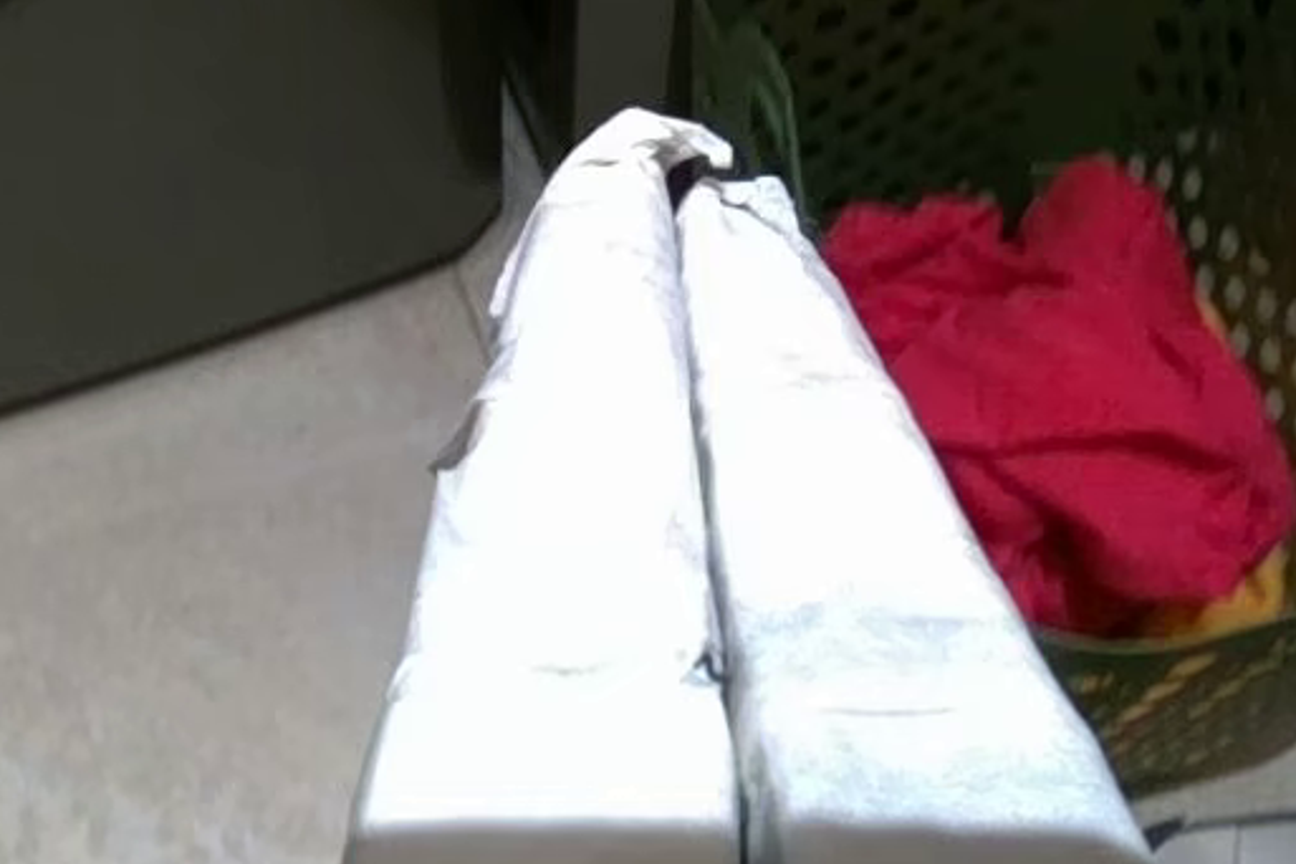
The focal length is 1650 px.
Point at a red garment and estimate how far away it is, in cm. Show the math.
Position in the image: (1074, 382)
Edge pixels: (978, 201), (1197, 603)
Apparent span = sqrt((1197 - 978)**2 + (603 - 201)**2) = 458 px
Real span ~ 20.9 cm
Distance = focal length * real span / apparent span = 1650 * 20.9 / 458 = 75.3 cm
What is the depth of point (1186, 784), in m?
0.791
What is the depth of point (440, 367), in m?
0.941
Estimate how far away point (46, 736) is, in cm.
81.1
